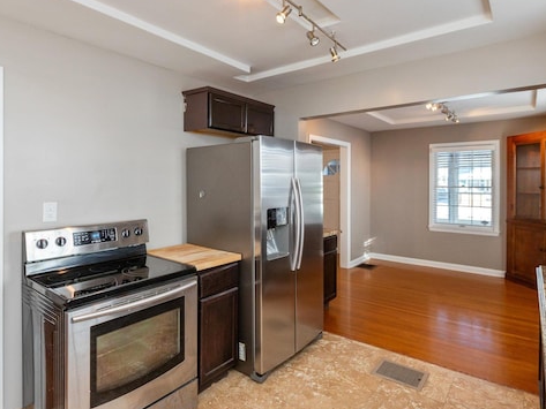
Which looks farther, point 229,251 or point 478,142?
point 478,142

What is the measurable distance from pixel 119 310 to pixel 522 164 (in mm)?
5696

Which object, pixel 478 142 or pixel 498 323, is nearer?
pixel 498 323

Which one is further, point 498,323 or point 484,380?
point 498,323

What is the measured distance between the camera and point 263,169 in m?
2.47

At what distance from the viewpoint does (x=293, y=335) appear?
2.83 m

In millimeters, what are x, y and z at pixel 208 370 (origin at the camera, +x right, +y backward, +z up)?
(-449, -2406, -1142)

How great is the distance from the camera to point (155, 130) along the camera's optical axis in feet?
9.24

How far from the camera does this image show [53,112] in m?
2.19

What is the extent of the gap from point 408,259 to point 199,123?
480 cm

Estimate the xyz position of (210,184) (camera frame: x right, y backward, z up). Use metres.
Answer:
(-0.51, -2.79, 0.16)

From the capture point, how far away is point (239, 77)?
3.20 m

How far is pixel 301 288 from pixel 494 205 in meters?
4.13

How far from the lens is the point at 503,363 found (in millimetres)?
2835

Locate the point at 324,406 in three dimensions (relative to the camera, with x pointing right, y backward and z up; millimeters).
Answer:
(336, -2304, -1316)

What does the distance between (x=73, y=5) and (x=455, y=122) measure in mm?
5447

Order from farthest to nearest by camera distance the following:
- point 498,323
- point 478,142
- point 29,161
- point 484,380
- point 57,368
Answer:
point 478,142 > point 498,323 > point 484,380 > point 29,161 > point 57,368

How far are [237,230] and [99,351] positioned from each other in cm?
118

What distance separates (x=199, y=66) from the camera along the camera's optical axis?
2.85m

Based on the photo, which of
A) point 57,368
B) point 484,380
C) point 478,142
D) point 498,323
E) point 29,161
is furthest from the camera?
point 478,142

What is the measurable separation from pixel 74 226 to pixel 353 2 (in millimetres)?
2240

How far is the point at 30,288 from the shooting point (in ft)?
6.49

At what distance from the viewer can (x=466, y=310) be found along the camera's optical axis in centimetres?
401
